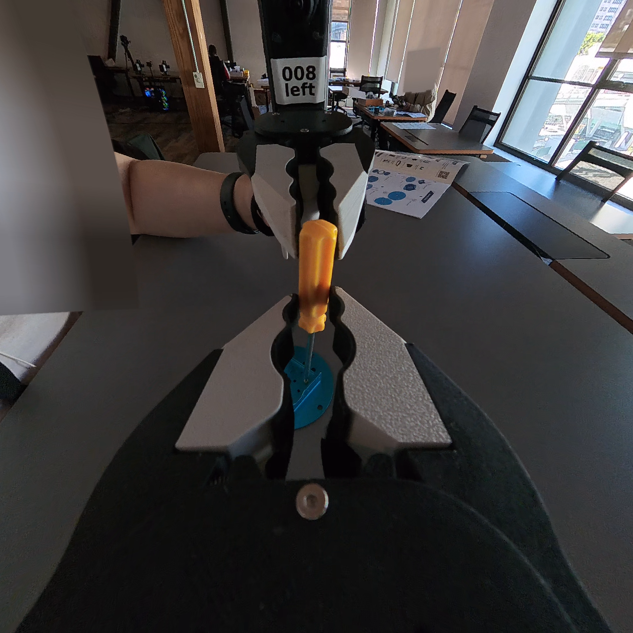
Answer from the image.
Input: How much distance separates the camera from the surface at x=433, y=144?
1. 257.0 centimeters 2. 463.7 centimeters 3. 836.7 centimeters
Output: 1
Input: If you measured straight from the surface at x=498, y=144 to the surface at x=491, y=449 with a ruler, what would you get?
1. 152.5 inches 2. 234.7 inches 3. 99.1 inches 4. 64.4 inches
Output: 2
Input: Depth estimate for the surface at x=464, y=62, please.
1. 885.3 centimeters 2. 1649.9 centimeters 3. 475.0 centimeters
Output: 3
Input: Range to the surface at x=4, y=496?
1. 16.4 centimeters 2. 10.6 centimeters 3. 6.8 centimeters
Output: 1
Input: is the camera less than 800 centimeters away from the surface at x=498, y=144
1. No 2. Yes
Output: 2
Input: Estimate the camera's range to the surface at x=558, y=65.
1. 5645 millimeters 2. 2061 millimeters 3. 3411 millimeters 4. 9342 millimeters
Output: 3
